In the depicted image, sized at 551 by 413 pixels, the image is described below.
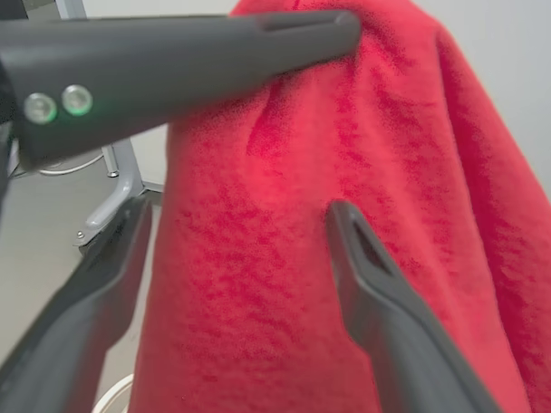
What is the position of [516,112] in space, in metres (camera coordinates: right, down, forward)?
(0.305, -0.120, 0.574)

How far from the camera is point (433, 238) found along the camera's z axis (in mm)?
110

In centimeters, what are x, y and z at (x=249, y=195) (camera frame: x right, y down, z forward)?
(-0.6, -0.3, 10.1)

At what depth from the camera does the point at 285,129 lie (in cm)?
10.2

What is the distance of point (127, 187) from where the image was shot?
903mm

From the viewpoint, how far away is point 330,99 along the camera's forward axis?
105 millimetres

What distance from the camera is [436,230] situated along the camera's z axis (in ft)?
0.360

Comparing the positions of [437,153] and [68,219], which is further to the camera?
[68,219]

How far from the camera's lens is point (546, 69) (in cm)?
53.2

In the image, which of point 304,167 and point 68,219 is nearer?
point 304,167

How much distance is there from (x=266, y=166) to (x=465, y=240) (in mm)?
52

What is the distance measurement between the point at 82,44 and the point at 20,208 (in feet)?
3.647

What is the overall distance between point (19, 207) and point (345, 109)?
1102 mm

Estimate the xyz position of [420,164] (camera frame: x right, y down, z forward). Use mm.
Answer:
(34, -10, 108)

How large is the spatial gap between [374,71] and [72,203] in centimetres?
104.9

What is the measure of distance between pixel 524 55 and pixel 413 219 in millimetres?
531

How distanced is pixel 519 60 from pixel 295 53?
549 millimetres

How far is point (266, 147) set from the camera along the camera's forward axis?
0.103 m

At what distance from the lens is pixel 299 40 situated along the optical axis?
91 mm

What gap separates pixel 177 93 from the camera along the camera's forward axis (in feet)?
0.242
